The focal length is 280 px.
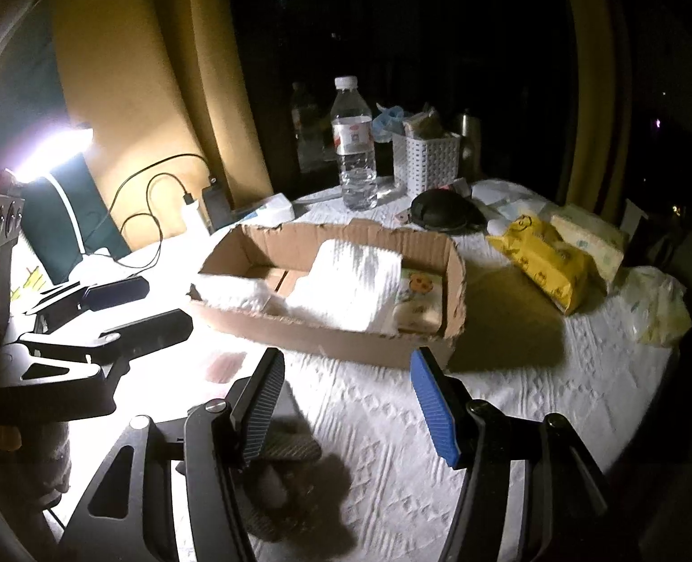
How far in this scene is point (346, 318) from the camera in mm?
246

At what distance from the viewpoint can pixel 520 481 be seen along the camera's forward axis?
143 mm

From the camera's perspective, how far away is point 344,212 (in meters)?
0.46

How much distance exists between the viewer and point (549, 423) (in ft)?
0.20

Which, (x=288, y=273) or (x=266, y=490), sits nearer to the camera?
(x=266, y=490)

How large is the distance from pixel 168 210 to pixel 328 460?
0.45 metres

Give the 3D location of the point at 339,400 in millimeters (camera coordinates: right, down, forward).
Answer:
(-6, 104, 225)

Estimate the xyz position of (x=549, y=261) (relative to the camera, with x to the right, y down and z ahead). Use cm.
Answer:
(23.2, -2.1, 25.3)

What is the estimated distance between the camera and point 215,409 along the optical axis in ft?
0.24

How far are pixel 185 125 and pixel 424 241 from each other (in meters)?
0.37

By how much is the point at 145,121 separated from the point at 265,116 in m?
0.22

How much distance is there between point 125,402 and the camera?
21.5 cm

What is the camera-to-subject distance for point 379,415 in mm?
211

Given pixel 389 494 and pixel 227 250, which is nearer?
pixel 389 494

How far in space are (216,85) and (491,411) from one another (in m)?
0.44

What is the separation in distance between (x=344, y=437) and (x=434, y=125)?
460mm

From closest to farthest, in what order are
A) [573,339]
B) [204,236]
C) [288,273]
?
[573,339] → [288,273] → [204,236]

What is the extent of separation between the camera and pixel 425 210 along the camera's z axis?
1.201 feet

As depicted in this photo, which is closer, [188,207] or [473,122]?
[188,207]

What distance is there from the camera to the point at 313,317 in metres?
0.26

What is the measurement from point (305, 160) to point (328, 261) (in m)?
0.37

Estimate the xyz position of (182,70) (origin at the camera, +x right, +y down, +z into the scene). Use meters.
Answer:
(-0.233, -0.300, 0.255)

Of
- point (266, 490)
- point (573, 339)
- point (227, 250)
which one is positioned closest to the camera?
point (266, 490)
